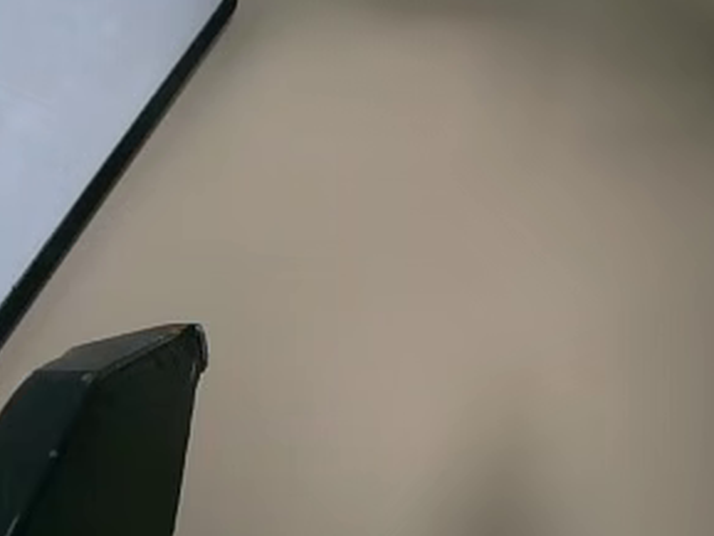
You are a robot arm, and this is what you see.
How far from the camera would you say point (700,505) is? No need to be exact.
around 7 in
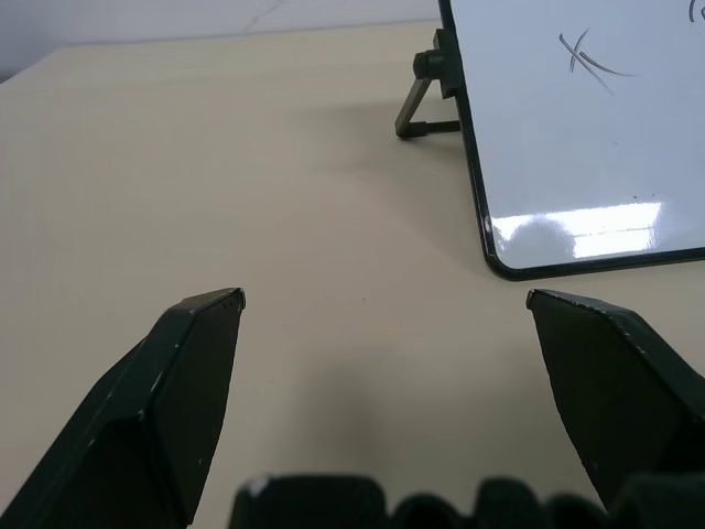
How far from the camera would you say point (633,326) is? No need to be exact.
around 3 in
